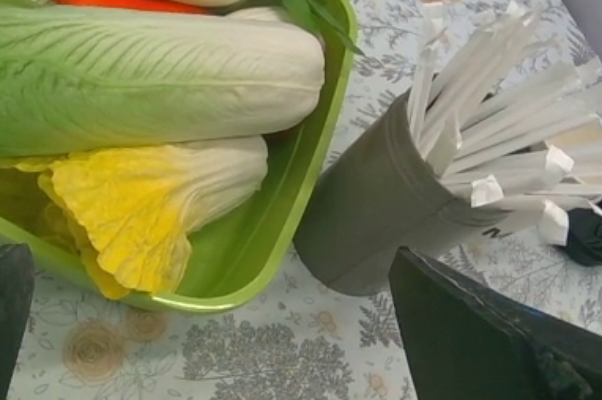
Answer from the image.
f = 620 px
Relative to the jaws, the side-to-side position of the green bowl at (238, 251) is 1.6 centimetres right.
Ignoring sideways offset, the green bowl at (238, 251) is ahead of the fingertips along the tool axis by 17.1 centimetres.
